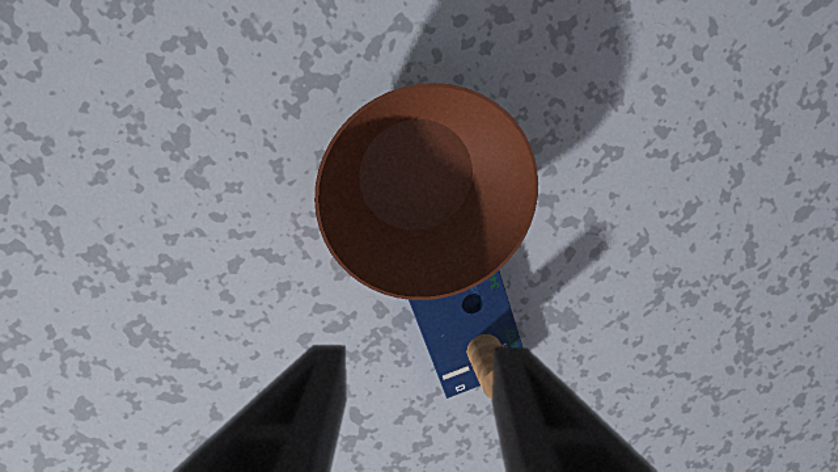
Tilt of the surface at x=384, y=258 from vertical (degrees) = 32°
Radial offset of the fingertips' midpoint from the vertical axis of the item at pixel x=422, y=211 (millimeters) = 49 mm
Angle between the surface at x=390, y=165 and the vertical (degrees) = 90°
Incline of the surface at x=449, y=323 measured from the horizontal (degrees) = 0°
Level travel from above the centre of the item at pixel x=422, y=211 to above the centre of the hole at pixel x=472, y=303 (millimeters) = 79 mm
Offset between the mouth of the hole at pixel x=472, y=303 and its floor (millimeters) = 6 mm
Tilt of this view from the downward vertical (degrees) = 24°
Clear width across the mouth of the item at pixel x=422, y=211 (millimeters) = 101 mm
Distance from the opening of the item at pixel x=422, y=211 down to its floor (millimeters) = 36 mm
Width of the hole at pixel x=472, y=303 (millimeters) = 12 mm
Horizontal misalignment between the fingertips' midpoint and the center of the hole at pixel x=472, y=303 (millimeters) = 126 mm
